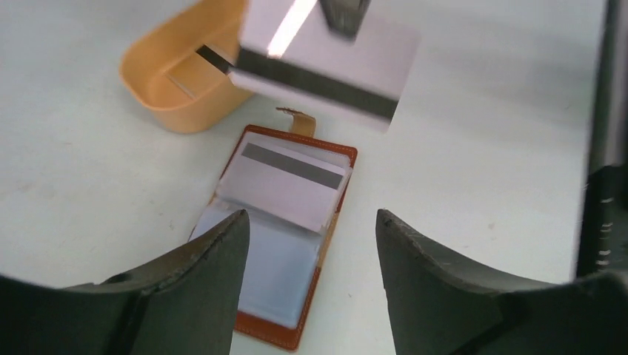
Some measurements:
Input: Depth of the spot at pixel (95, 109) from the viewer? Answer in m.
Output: 0.315m
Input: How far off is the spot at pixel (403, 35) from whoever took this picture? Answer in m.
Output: 0.155m
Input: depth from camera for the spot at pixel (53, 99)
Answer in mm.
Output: 327mm
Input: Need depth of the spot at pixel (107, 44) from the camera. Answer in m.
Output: 0.353m
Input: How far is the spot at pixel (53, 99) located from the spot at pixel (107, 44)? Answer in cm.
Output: 8.2cm
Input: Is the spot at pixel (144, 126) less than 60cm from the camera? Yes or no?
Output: yes
